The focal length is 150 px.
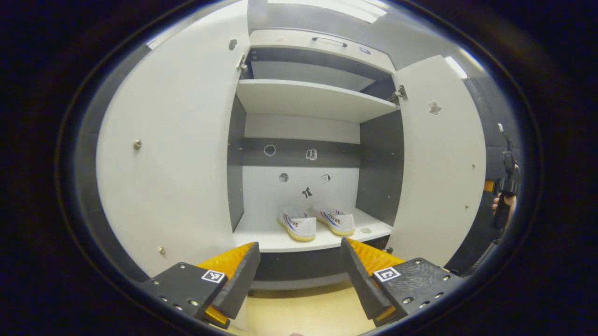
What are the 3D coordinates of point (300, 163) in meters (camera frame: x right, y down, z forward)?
(-0.002, -0.028, 0.603)

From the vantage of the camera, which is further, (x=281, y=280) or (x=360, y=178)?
(x=360, y=178)

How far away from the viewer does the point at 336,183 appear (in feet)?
2.132

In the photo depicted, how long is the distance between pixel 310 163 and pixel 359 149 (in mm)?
264

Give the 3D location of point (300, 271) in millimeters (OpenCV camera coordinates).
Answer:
(0, 393, 392)

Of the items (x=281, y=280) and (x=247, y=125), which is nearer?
(x=281, y=280)

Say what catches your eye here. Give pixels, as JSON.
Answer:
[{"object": "bottom shelf", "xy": [261, 240]}, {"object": "shoe cabinet", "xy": [380, 163]}]

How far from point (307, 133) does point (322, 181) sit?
238mm

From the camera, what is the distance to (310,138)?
23.94 inches

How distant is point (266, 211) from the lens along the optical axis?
57.6 centimetres

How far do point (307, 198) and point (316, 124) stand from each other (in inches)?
14.09

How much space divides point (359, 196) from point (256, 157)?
20.03 inches

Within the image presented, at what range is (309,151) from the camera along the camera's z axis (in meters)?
0.610

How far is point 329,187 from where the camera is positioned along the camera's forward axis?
2.101 feet

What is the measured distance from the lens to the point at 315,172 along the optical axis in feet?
2.026

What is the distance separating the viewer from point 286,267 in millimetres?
412

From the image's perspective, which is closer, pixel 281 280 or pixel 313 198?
pixel 281 280

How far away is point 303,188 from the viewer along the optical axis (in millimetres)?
610
